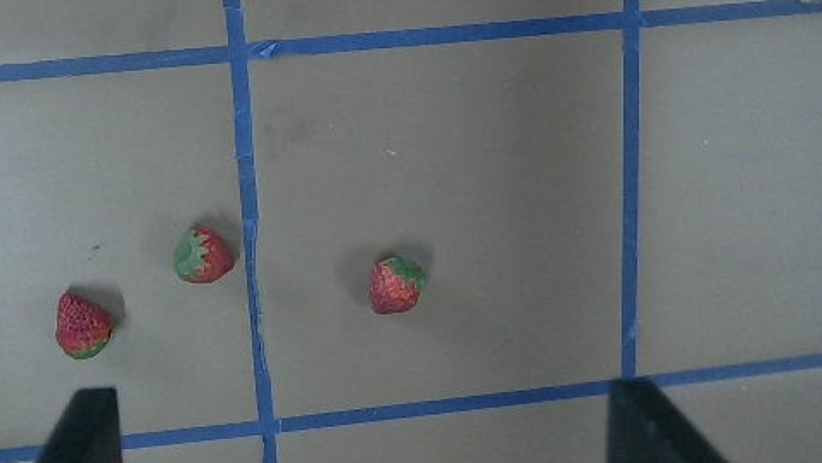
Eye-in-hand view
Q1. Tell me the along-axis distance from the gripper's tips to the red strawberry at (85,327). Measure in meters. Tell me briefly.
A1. The gripper's remaining advance to be level with the red strawberry at (85,327) is 0.286 m.

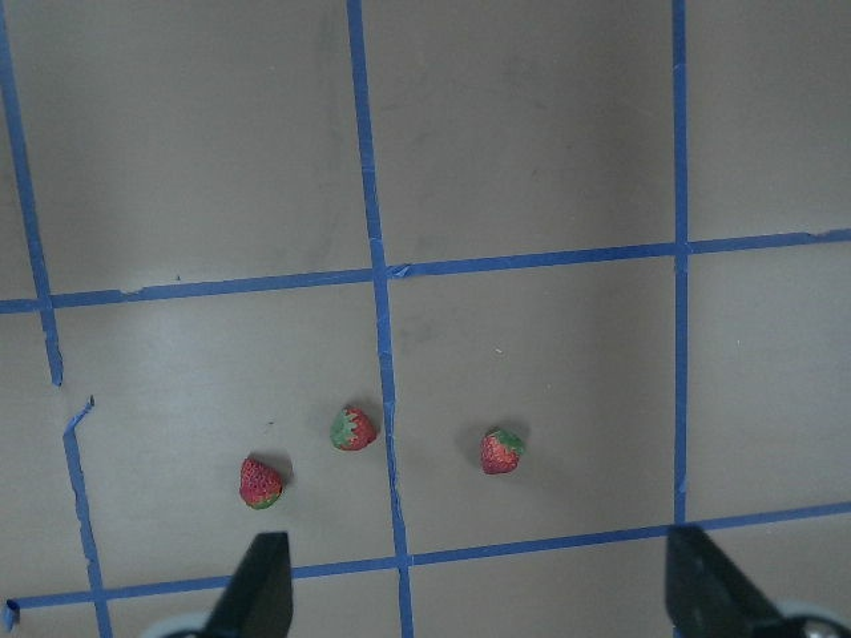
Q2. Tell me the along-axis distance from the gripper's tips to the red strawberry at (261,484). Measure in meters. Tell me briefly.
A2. The gripper's remaining advance to be level with the red strawberry at (261,484) is 0.287 m.

